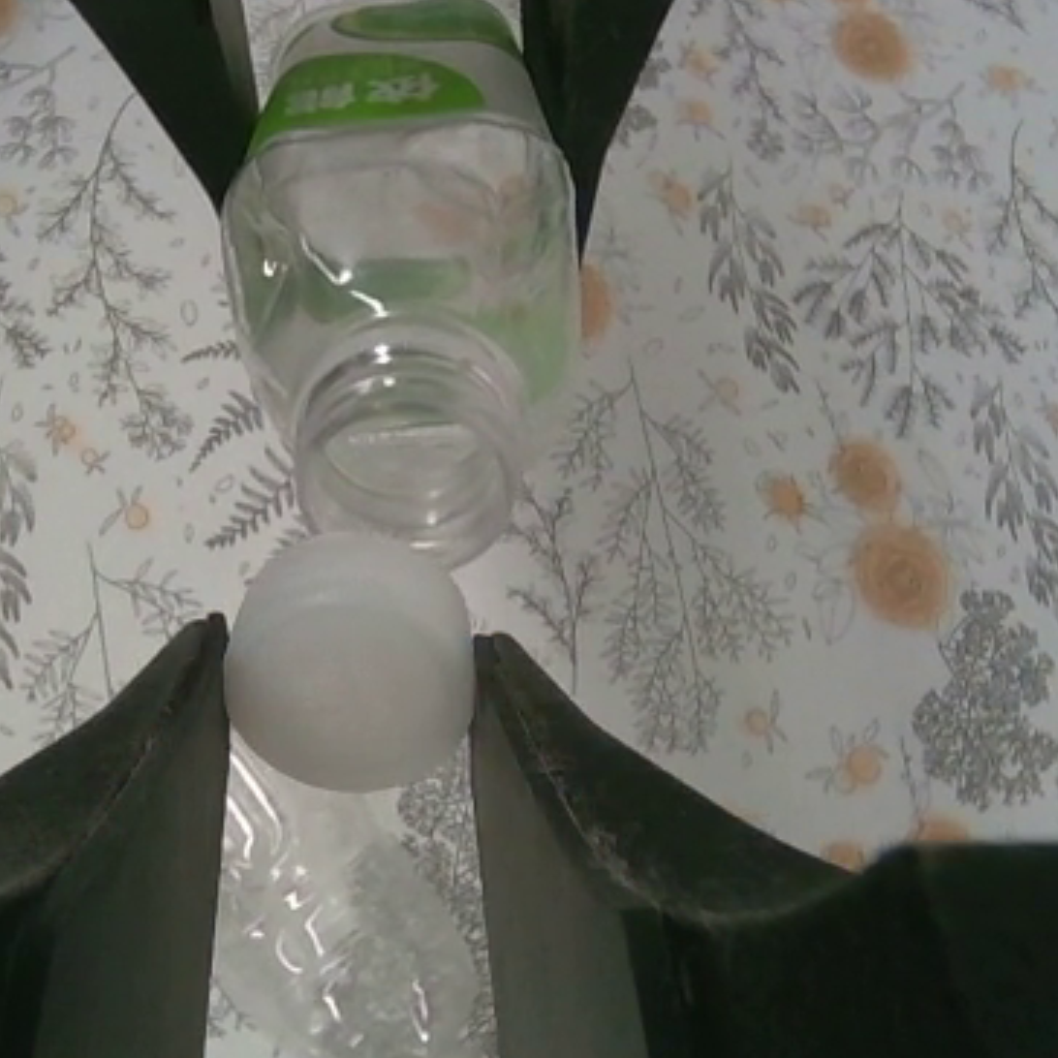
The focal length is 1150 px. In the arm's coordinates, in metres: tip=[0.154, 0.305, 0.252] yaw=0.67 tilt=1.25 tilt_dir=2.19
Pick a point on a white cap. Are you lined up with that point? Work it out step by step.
White cap: at (353, 661)
Going straight down, the gripper lands at: (352, 656)
Offset right in the picture ≈ -0.002 m
Offset up in the picture ≈ -0.004 m
Picture right, in the arm's axes = (cos(yaw), sin(yaw)) = (cos(0.67), sin(0.67)) = (0.784, 0.621)
Picture up, in the arm's axes = (-sin(yaw), cos(yaw)) = (-0.621, 0.784)
Move = offset right * picture right + offset up * picture up = -0.002 * (0.784, 0.621) + (-0.004) * (-0.621, 0.784) = (0.001, -0.004) m
Goal = tip + move = (0.154, 0.305) + (0.001, -0.004) = (0.155, 0.301) m
Length of the move = sqrt(0.001^2 + (-0.004)^2) = 0.004 m
Lined up (within 0.02 m)? 0.004 < 0.02, so yes
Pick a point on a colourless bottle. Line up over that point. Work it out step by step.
Colourless bottle: at (367, 995)
Going straight down, the gripper lands at: (352, 656)
Offset right in the picture ≈ 0.043 m
Offset up in the picture ≈ -0.047 m
Picture right, in the arm's axes = (cos(yaw), sin(yaw)) = (cos(0.67), sin(0.67)) = (0.784, 0.621)
Picture up, in the arm's axes = (-sin(yaw), cos(yaw)) = (-0.621, 0.784)
Move = offset right * picture right + offset up * picture up = 0.043 * (0.784, 0.621) + (-0.047) * (-0.621, 0.784) = (0.063, -0.010) m
Goal = tip + move = (0.154, 0.305) + (0.063, -0.010) = (0.217, 0.295) m
Length of the move = sqrt(0.063^2 + (-0.010)^2) = 0.064 m
Already lined up (within 0.02 m)? 0.064 >= 0.02, so no
